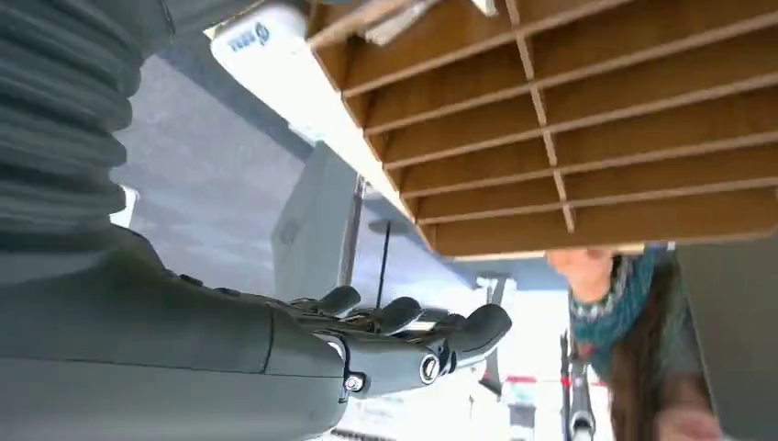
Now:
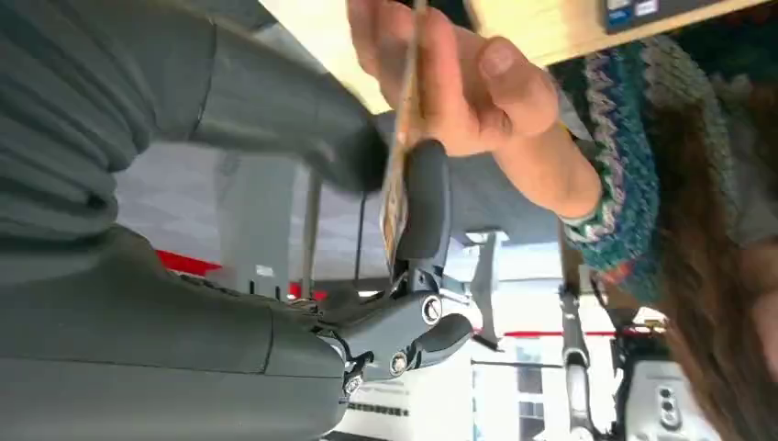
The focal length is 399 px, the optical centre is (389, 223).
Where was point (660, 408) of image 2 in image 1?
out of view
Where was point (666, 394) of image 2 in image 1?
out of view
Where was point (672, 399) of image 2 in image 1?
out of view
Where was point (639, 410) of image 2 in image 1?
out of view
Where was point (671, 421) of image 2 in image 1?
out of view
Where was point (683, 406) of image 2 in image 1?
out of view
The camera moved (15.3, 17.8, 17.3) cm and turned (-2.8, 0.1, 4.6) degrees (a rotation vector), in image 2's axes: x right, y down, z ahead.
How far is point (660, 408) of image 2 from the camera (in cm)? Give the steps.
Same point in image 1: out of view, so can't triangulate
Depth by eye ≈ 140.0 cm
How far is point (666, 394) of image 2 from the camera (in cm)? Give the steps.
Same point in image 1: out of view, so can't triangulate
Depth by eye ≈ 140.2 cm
